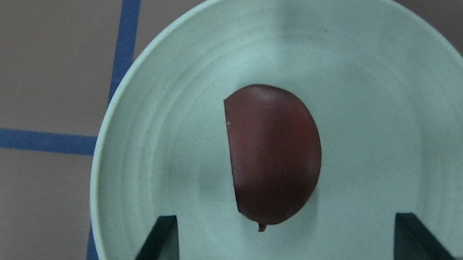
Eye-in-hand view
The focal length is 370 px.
For the arm to point straight at the pale green plate at (410, 137), its up/down shift in the gripper's own frame is 2.9 centimetres up.
The picture puts the pale green plate at (410, 137) at a depth of 20.0 centimetres.
For the fingers to line up with the pale green plate at (410, 137), the hand should shift 7.2 centimetres to the right.
